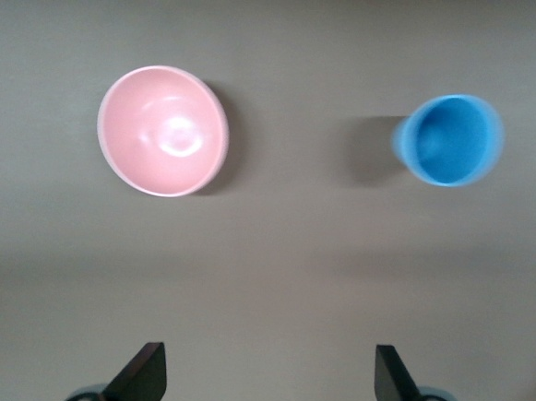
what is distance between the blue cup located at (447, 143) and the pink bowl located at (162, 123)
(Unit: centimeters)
About 33 cm, straight-line.
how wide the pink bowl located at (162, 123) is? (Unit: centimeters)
Around 14 cm, I'd say.
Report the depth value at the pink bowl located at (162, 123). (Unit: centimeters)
Approximately 42 cm.
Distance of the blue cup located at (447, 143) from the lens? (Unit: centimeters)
41 cm from the camera.
